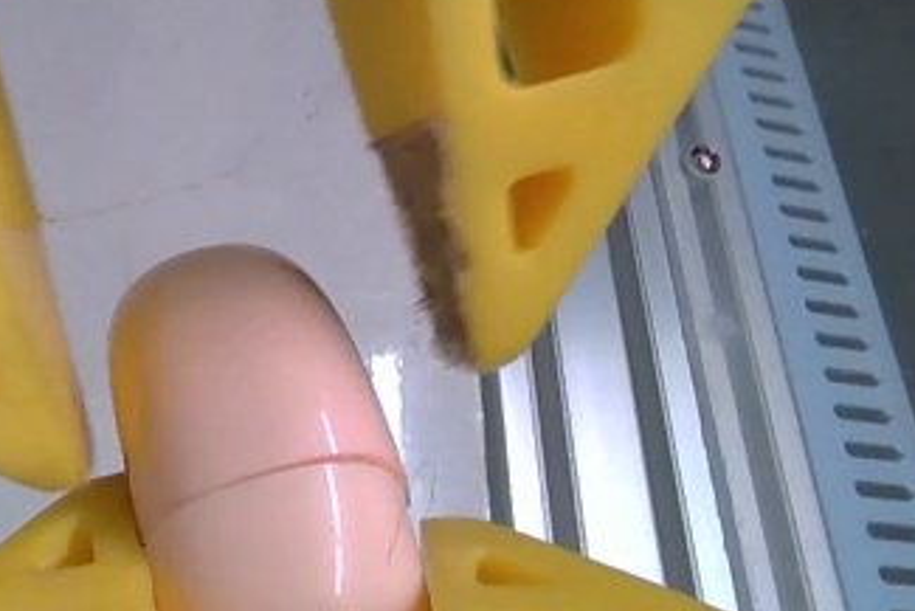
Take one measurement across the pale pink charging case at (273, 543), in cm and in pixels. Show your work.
Real size ≈ 1.8 cm
Edges: (151, 568), (410, 517)
Size in pixels = √((410 − 151)² + (568 − 517)²) = 264 px
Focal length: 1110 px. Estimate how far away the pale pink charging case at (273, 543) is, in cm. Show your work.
Distance from the camera = focal length × real size ÷ size in pixels = 1110 × 1.8 ÷ 264 = 7.6 cm
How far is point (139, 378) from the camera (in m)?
0.081
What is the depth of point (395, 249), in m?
0.297
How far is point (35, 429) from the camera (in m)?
0.076
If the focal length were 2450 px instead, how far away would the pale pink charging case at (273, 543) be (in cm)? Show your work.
Distance from the camera = focal length × real size ÷ size in pixels = 2450 × 1.8 ÷ 264 = 16.7 cm
